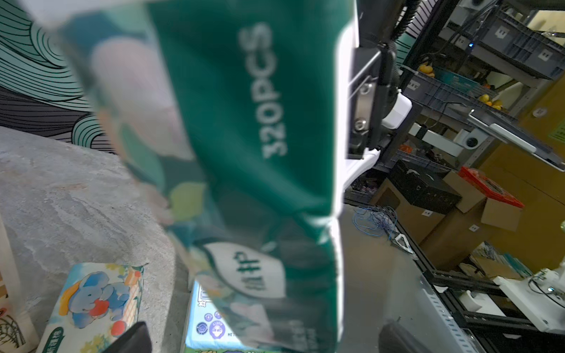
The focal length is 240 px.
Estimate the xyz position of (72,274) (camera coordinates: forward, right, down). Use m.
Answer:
(0.286, -0.277, 0.121)

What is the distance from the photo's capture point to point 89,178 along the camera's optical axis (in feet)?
1.630

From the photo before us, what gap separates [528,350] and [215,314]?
0.853m

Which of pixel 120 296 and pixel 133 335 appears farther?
pixel 120 296

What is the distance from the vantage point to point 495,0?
0.579 meters

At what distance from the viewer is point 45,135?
1.949ft

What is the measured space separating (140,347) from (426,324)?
2.138 feet

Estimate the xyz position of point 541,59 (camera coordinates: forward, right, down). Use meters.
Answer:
(1.840, 1.779, -0.750)

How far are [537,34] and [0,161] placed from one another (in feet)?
9.057

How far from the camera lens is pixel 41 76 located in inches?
20.83

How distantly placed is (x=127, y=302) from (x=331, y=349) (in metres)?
0.303

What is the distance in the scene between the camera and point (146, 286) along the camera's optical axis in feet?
1.204

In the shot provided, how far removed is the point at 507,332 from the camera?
2.118ft

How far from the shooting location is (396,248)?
746 mm

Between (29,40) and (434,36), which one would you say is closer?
(29,40)

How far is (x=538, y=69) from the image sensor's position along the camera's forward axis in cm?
186.4

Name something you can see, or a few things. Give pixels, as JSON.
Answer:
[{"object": "pack", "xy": [242, 160]}]

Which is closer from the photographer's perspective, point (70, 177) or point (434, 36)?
point (70, 177)
